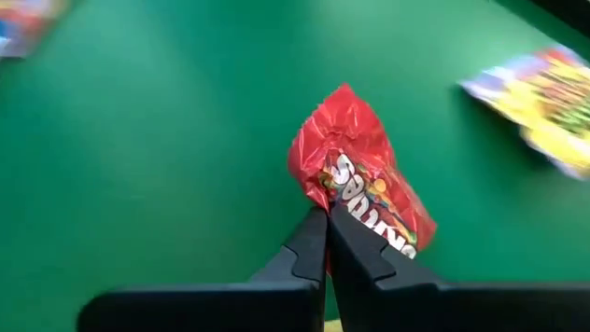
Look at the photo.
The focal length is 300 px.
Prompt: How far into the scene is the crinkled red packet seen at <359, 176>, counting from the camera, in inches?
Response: 4.4

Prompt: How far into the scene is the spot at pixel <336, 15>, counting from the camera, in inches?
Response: 7.6

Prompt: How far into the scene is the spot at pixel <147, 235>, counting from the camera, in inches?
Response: 5.4

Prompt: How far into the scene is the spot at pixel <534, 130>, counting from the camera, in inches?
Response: 5.9

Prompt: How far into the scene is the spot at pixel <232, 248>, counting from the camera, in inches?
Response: 5.4

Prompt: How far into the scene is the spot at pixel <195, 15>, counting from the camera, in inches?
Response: 7.4

